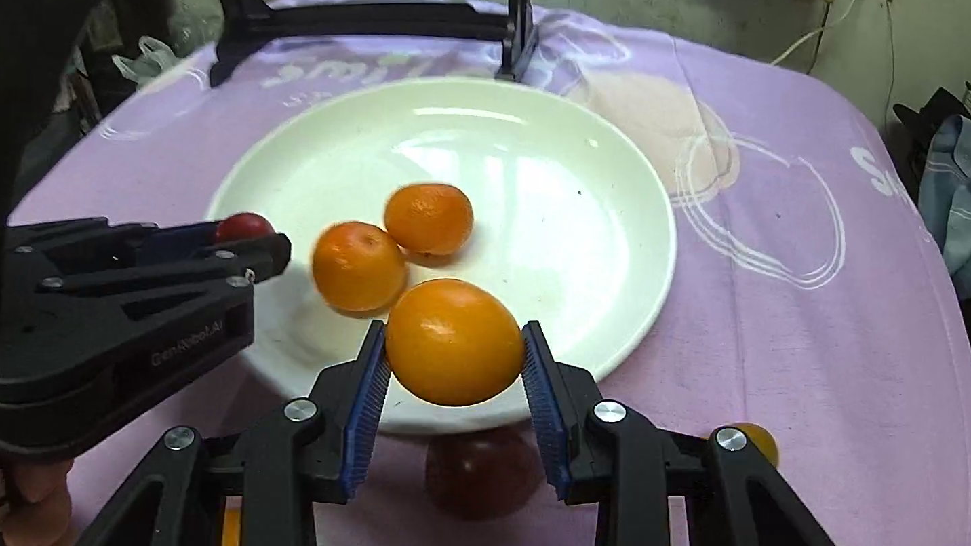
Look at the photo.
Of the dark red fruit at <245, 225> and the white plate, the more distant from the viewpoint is the white plate.
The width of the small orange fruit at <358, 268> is four centimetres.
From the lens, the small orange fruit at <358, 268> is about eighteen centimetres away.
